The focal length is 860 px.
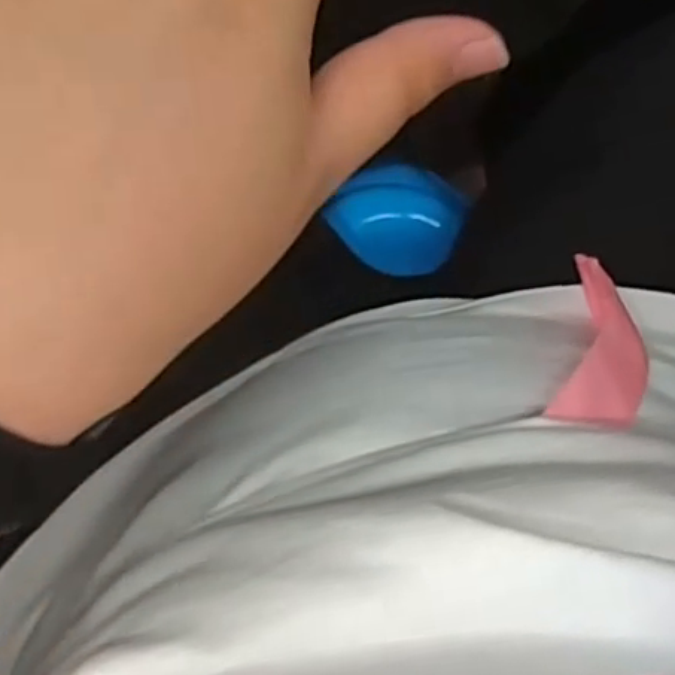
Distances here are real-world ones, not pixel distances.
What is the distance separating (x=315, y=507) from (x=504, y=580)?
2.87 inches

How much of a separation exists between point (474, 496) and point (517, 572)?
0.102 ft

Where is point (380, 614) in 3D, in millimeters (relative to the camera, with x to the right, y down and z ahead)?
(12, 68, 232)

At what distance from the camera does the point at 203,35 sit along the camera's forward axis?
0.158m

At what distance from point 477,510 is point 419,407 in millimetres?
73

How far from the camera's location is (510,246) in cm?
44.6

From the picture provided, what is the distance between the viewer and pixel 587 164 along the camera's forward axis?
42.9 centimetres

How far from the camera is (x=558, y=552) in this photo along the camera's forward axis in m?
0.228

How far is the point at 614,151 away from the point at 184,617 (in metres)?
0.295

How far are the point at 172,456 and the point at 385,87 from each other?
0.200 meters

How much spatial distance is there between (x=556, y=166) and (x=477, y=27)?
0.891 ft

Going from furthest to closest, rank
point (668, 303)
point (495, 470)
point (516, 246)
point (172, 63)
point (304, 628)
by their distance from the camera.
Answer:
point (516, 246) > point (668, 303) > point (495, 470) > point (304, 628) > point (172, 63)

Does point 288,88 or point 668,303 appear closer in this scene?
point 288,88

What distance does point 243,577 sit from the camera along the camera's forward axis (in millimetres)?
261

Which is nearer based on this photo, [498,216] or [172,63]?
[172,63]

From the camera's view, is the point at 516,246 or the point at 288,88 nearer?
the point at 288,88

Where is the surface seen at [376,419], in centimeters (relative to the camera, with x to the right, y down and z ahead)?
(1.5, 2.8, 31.7)

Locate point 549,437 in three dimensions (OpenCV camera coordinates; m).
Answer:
(0.069, 0.031, 0.283)

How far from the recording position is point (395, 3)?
27.60 inches

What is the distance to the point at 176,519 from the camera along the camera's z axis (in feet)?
1.054

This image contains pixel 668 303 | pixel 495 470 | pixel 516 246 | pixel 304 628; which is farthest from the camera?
pixel 516 246

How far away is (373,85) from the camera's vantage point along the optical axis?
18.7 centimetres

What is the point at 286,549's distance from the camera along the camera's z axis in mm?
265
